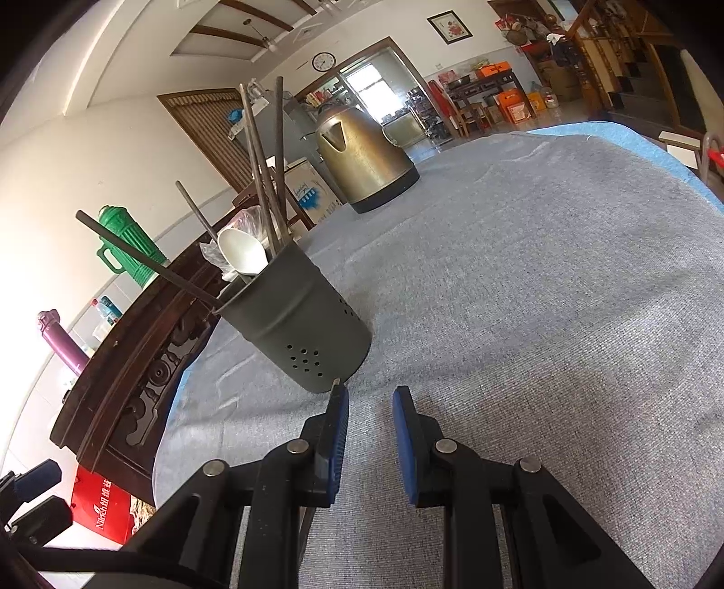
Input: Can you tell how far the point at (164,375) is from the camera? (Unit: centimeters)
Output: ~49.7 cm
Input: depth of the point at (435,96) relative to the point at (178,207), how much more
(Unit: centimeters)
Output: ~139.8 cm
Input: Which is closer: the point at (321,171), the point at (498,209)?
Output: the point at (498,209)
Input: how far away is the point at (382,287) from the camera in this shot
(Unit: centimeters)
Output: ~27.8 cm
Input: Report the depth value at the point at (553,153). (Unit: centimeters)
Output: ~26.5 cm
